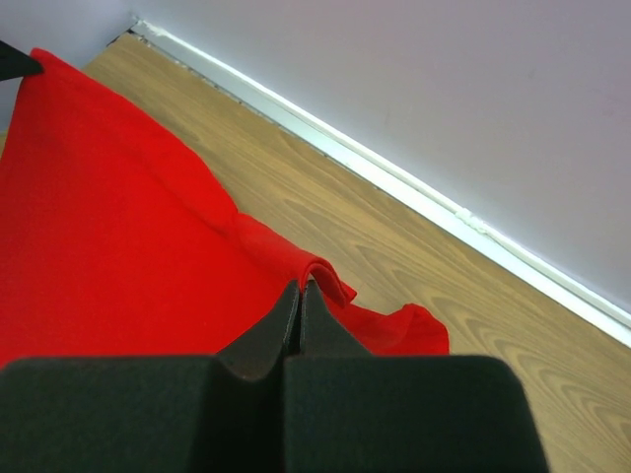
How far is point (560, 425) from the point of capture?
31.2cm

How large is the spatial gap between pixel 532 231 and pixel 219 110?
39.4 cm

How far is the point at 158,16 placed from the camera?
0.581 meters

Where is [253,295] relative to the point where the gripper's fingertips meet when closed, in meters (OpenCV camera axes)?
(-0.057, 0.036, 0.229)

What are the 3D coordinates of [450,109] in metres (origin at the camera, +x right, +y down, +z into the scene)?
(0.108, -0.105, 0.315)

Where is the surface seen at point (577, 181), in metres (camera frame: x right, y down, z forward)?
(0.191, -0.042, 0.282)

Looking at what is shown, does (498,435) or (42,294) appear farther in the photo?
(42,294)

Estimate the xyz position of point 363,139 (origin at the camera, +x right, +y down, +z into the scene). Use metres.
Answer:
(0.051, -0.113, 0.441)

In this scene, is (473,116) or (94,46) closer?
(473,116)

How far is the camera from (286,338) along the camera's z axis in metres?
0.091

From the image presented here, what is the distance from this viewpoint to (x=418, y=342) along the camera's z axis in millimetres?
329

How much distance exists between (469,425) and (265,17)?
1.442 feet

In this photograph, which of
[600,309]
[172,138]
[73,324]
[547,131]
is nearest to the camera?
[547,131]

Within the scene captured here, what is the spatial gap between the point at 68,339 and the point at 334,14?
39.3cm

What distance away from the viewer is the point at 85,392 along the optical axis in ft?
0.106

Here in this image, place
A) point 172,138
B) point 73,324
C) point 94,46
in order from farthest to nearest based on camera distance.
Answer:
point 94,46, point 172,138, point 73,324

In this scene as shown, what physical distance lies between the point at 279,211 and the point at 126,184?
18.0 cm

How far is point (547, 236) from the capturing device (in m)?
0.348

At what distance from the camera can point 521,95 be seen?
25.8cm

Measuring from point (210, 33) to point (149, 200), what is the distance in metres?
0.245

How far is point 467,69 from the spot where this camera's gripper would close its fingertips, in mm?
217

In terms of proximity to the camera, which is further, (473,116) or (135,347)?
(135,347)

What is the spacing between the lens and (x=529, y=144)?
0.937 ft

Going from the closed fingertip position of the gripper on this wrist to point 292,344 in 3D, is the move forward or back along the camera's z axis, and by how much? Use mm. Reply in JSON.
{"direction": "back", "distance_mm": 60}

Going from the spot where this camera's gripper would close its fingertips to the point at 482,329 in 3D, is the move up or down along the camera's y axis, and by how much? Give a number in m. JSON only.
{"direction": "down", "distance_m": 0.063}

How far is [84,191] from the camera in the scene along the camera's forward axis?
0.444 meters

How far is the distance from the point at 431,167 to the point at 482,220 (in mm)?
76
